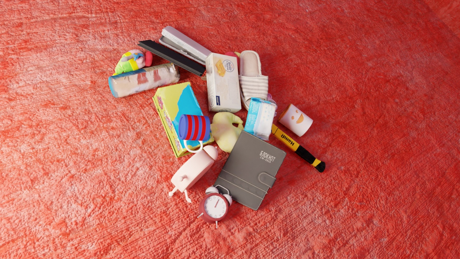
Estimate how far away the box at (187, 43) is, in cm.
125.1
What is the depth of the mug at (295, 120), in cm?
124.3
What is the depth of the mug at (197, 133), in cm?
97.7
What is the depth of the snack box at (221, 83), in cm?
118.7
